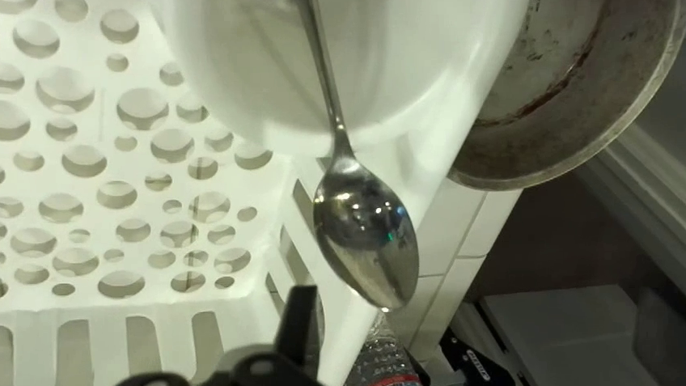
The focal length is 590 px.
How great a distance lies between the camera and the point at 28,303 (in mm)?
372

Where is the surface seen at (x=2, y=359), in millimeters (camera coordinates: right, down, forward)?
(-222, 109, 391)

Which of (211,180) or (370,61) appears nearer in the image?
(370,61)

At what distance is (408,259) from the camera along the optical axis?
0.22m

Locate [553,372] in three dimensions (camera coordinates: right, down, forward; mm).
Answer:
(840, 716, 2283)

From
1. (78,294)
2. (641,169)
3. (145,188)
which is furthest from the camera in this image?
(641,169)

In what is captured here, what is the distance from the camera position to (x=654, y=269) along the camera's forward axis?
2754mm

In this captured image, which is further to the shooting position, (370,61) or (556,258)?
(556,258)

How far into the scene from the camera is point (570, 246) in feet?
7.83

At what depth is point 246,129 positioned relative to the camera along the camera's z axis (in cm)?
22.5

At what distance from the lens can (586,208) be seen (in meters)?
2.24

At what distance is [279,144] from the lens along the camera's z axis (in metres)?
0.23

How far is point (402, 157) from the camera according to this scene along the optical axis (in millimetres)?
265

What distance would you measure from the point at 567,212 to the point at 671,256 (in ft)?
2.42

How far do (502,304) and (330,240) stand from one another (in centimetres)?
242.4

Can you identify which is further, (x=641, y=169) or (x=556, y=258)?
(x=556, y=258)

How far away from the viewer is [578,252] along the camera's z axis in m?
2.43

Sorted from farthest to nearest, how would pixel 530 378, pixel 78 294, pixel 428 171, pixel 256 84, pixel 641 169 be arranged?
pixel 530 378 → pixel 641 169 → pixel 78 294 → pixel 428 171 → pixel 256 84

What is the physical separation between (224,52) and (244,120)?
0.083ft

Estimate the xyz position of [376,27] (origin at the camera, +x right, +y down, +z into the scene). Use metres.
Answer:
(0.015, -0.073, 0.267)

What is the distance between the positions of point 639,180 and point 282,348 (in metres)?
1.63

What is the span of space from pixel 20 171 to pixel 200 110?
9.6 cm

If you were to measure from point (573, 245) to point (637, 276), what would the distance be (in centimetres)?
59.1
